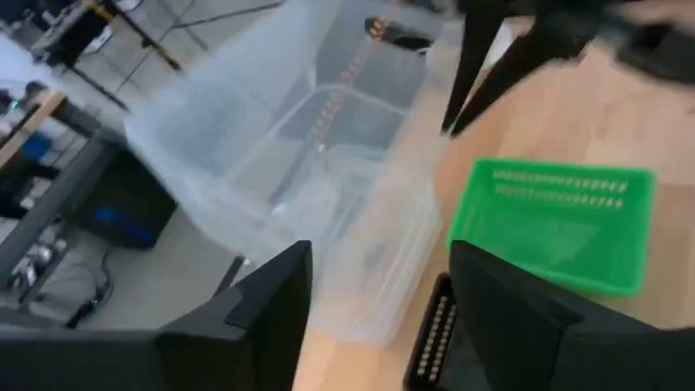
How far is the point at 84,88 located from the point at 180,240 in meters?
1.37

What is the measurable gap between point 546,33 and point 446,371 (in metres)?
0.29

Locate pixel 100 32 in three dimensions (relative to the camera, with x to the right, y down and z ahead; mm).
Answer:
(-1598, -1067, 2224)

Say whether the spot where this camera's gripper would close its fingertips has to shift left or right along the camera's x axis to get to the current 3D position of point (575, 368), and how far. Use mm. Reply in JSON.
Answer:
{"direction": "right", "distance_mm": 26}

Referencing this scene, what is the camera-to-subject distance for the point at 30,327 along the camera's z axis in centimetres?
195.5

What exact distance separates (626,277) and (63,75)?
297.3 centimetres

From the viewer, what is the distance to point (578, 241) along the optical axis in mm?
340

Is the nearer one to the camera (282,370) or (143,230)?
(282,370)

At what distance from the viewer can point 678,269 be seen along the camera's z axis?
0.975 ft

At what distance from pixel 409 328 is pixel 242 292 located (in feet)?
1.10

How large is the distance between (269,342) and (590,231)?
1.211 ft

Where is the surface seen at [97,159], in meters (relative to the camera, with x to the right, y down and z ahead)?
(-1.396, -0.220, 1.921)

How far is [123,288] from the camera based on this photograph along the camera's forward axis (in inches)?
81.11

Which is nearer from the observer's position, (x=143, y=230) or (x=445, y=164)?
(x=445, y=164)

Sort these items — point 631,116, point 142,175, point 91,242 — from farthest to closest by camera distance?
point 91,242 > point 142,175 > point 631,116

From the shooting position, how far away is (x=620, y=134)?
37.9 cm

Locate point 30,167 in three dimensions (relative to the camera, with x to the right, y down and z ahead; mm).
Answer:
(-2191, -214, 2387)

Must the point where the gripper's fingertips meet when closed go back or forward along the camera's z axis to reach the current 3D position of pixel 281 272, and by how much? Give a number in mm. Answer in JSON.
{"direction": "back", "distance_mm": 27}

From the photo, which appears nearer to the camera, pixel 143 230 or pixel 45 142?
pixel 143 230

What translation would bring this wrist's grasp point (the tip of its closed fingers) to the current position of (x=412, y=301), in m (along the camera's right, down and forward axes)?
(0.058, 0.094, 0.279)

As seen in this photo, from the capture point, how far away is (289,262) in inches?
3.47

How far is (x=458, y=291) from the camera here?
98 millimetres

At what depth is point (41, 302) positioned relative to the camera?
7.466 ft

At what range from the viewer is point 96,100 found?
2.46 metres

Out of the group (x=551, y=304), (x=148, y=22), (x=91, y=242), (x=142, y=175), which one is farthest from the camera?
(x=148, y=22)

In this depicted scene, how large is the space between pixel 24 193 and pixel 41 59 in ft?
3.01

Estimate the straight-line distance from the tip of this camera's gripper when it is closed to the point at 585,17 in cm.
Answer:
16.6
